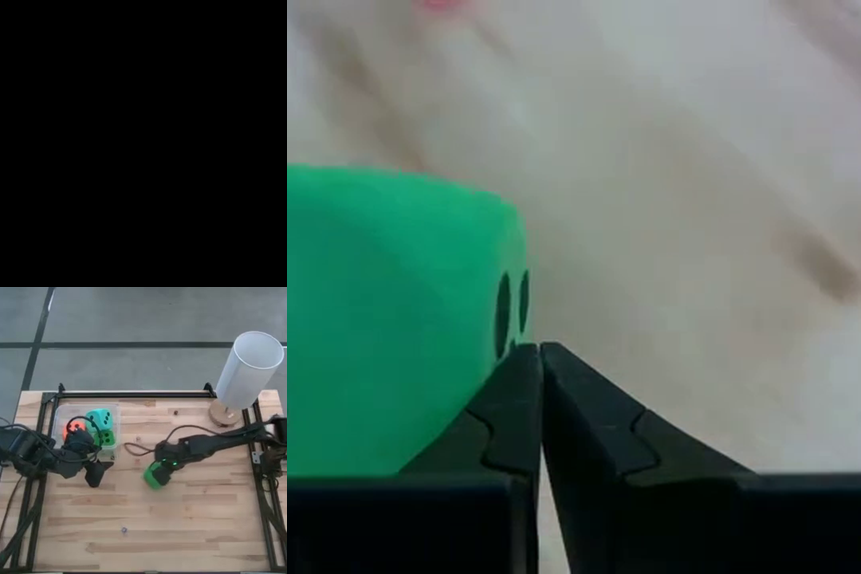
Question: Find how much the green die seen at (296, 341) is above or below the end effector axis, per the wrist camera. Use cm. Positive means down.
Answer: -1.0

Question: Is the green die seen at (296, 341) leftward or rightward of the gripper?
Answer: left

